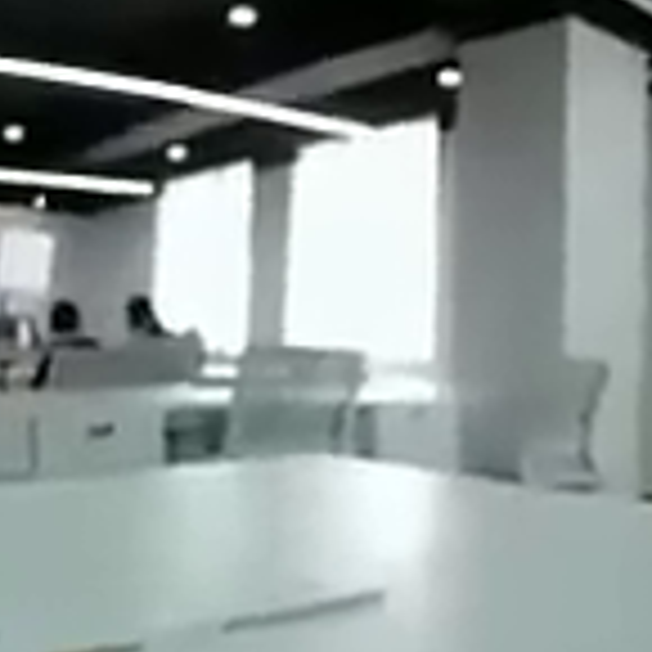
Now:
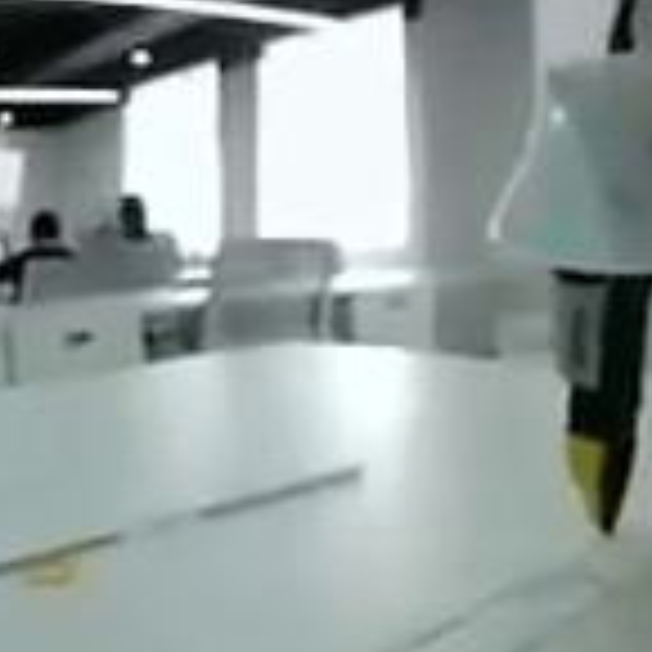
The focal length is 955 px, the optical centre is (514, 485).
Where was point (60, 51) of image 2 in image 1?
[98, 139]
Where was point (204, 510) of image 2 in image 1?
[228, 622]
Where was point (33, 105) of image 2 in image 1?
[68, 191]
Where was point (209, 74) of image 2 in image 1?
[243, 173]
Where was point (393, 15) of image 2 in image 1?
[427, 127]
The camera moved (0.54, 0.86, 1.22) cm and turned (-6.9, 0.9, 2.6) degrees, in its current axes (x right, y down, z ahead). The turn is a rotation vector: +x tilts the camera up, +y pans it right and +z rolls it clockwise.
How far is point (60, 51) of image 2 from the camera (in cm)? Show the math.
In image 1: (98, 139)
Lens distortion: too large to triangulate
Depth ≈ 541.6 cm
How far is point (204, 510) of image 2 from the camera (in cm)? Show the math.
In image 1: (228, 622)
Lens distortion: too large to triangulate
Depth ≈ 54.7 cm
